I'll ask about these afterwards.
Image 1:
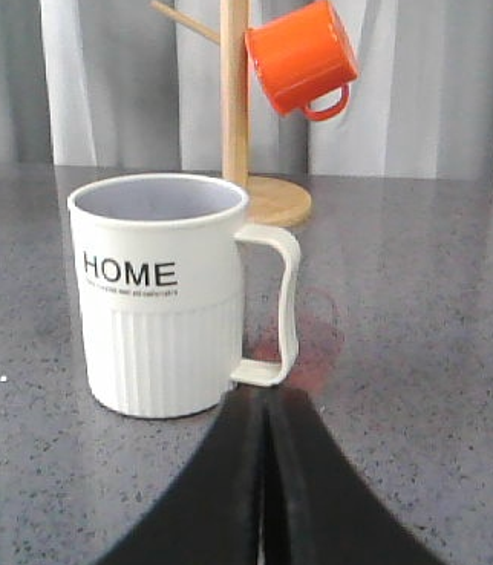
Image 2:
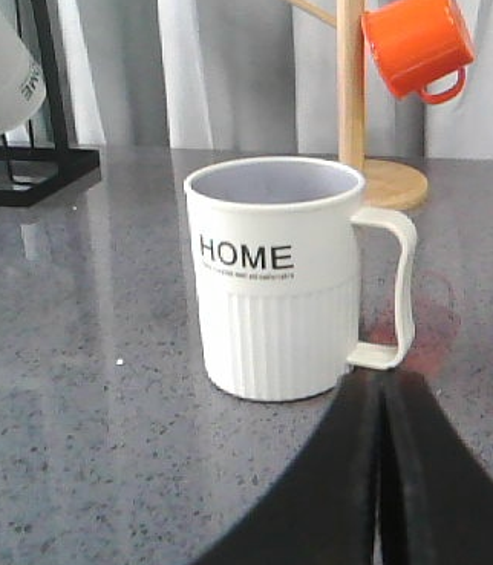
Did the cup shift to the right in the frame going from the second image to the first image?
no
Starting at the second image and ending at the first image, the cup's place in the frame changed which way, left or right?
left
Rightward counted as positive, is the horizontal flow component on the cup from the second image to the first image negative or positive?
negative
